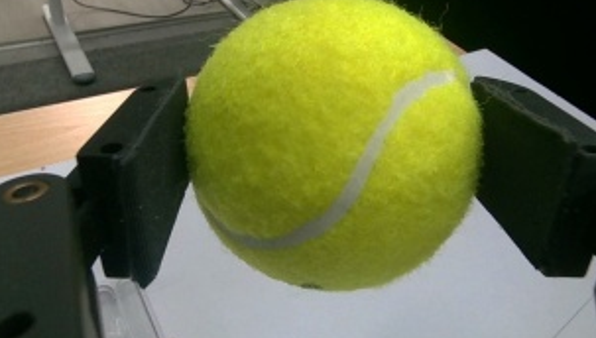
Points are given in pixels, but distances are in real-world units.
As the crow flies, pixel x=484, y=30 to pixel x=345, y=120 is 135 centimetres.
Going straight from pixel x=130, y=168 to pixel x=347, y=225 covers 4 centimetres.
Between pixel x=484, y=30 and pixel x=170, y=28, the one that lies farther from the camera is pixel x=170, y=28.
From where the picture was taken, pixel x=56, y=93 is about 140 centimetres away.
